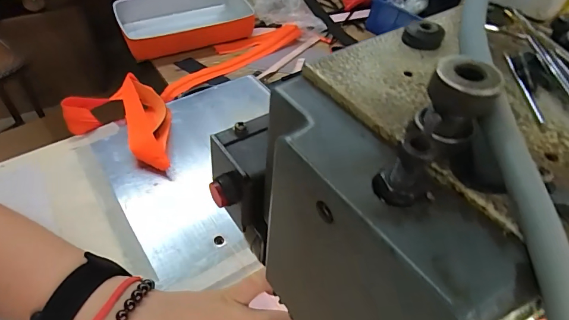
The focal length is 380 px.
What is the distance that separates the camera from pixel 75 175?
39.7 cm

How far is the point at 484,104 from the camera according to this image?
0.114m

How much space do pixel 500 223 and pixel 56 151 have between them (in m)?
0.449

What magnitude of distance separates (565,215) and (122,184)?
37.5cm

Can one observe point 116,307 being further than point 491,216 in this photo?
Yes

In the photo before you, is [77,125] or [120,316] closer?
[120,316]

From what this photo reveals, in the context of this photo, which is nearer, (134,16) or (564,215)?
(564,215)

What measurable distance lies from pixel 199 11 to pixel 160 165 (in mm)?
556

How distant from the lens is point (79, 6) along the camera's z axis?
1.332 meters

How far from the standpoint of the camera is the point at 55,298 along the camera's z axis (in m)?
0.220

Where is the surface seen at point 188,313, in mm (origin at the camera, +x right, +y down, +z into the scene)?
(-64, 101, 244)

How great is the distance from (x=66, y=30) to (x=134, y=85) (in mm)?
1236

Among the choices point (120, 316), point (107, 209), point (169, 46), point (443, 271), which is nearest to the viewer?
point (443, 271)

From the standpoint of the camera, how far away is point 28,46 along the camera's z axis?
143.1cm

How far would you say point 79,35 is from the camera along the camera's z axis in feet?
4.754

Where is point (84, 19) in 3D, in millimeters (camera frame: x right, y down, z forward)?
(-770, -536, 1394)

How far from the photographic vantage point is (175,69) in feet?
2.306

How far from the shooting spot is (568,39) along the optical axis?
14.8cm

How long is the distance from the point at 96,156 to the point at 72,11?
1222 mm

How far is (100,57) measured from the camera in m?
1.564

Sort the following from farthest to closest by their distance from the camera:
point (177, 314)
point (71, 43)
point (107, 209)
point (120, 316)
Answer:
point (71, 43)
point (107, 209)
point (177, 314)
point (120, 316)

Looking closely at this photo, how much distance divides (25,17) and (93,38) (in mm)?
242

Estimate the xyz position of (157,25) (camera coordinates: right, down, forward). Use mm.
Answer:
(-283, -295, 822)
